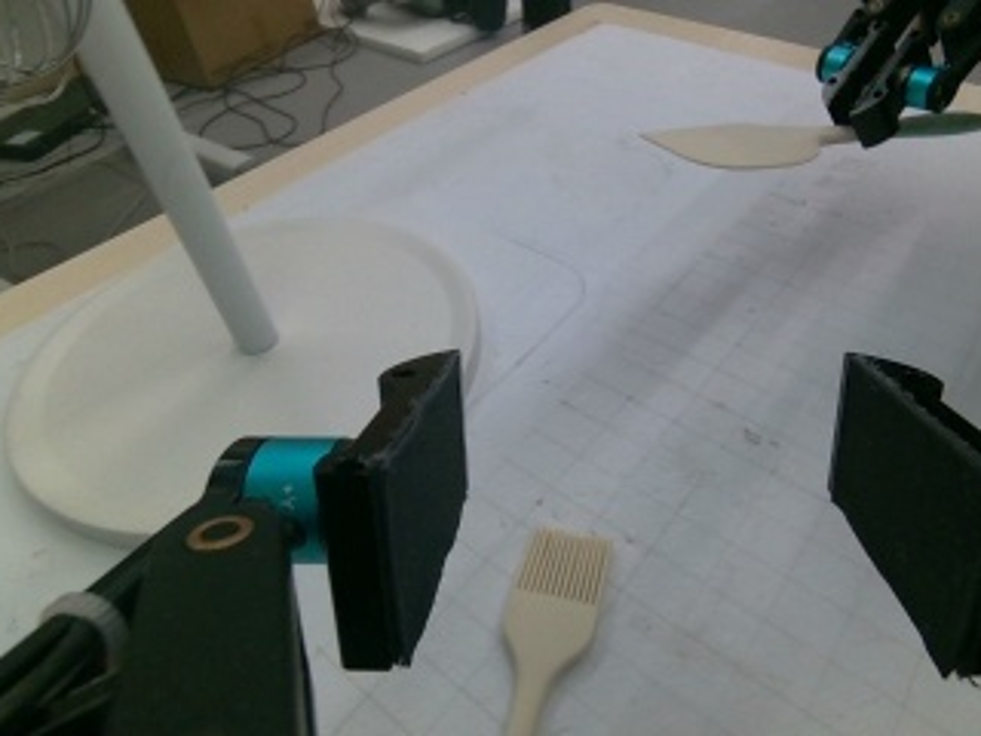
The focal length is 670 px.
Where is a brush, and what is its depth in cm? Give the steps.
Pixel: (550, 611)
Edges: (504, 625), (591, 643)
Size in pixels = √((591 - 504)² + (643 - 625)²) = 89 px
Real size ≈ 3.0 cm
Depth = focal length · real size / size in pixels = 670 · 3.0 / 89 = 22.6 cm
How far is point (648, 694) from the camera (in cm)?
21.4
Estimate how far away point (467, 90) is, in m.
0.53
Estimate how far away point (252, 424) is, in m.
0.28
